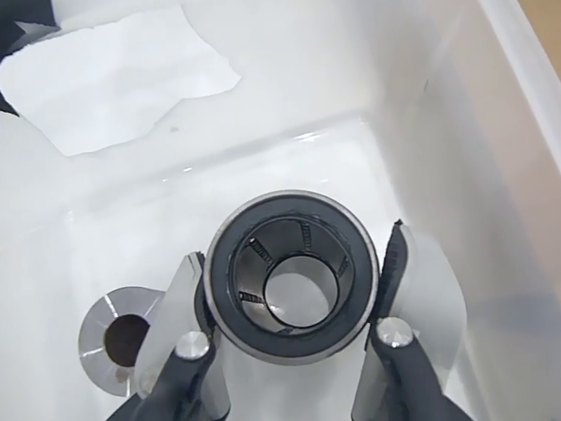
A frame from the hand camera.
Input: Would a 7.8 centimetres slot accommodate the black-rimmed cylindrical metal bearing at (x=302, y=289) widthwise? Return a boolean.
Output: true
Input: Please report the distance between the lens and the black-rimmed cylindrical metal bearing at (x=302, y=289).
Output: 6.8 inches
